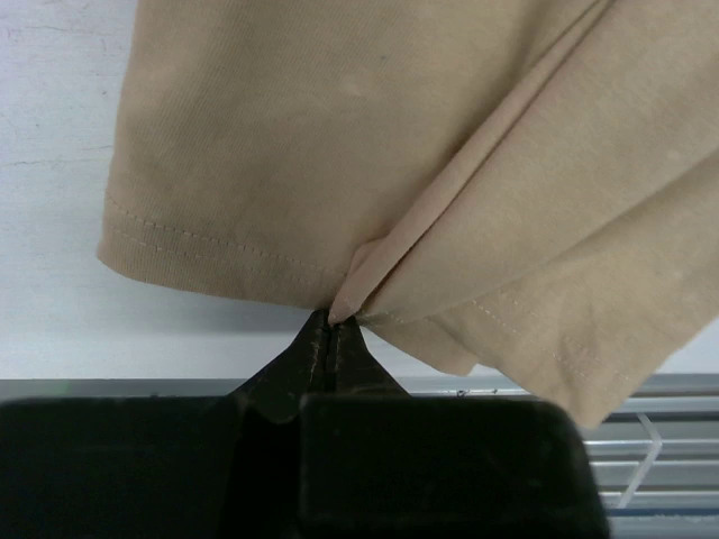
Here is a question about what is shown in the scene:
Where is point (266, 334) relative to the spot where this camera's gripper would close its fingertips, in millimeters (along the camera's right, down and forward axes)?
(-25, 5, 7)

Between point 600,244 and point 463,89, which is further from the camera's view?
point 600,244

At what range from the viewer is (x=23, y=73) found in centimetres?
10.6

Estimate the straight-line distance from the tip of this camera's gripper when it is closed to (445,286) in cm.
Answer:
3.9

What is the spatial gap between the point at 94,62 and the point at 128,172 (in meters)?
0.03

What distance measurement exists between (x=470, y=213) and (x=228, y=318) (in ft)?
0.29

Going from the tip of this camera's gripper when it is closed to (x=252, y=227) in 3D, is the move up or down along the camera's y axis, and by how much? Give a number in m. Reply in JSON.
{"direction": "up", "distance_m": 0.030}

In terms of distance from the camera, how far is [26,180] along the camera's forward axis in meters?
0.12

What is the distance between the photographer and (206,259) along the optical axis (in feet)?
0.43

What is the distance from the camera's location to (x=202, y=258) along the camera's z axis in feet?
0.42

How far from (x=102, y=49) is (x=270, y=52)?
0.04 m

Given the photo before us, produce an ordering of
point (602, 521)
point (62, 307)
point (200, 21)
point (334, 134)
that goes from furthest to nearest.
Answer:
1. point (62, 307)
2. point (334, 134)
3. point (200, 21)
4. point (602, 521)

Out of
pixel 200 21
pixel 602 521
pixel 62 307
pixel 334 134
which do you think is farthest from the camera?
pixel 62 307

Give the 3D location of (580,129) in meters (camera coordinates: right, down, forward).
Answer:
(0.057, -0.036, 0.108)

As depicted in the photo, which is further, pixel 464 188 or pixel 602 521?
pixel 464 188

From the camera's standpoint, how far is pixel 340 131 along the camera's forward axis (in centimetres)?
11.5

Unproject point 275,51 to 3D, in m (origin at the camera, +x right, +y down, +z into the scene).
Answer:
(-0.017, -0.051, 0.101)

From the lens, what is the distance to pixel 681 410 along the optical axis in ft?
0.64

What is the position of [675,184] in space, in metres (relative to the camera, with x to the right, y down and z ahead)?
(0.091, -0.025, 0.123)

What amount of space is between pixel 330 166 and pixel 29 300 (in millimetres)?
115

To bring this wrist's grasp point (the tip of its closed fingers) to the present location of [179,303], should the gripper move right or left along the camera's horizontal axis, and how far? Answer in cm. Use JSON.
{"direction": "left", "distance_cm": 5.3}

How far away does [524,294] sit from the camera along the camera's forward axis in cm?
14.2

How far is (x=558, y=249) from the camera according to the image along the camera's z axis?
0.13 m

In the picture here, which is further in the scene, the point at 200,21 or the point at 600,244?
the point at 600,244

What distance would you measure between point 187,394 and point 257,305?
0.06m

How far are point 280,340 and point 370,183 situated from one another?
6.8cm

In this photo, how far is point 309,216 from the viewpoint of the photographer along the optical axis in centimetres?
12.9
